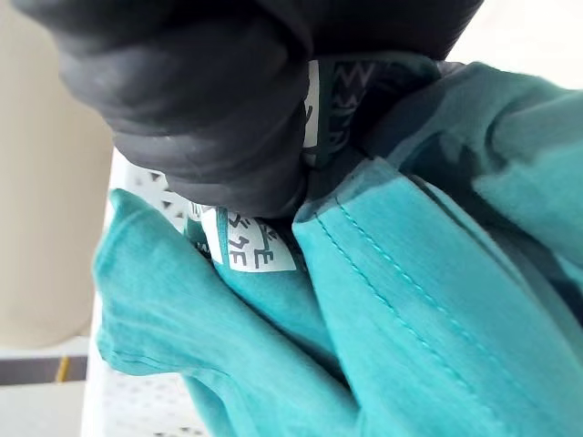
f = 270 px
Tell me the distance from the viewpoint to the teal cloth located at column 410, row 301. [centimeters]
6.7 cm
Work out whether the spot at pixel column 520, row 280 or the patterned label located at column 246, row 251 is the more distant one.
the patterned label located at column 246, row 251
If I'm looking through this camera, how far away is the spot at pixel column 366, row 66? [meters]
0.069 m
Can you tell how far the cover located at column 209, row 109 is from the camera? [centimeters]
5.3 cm
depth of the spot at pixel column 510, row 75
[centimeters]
7.3 cm
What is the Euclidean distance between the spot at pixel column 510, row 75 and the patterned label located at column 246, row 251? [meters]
0.086 m
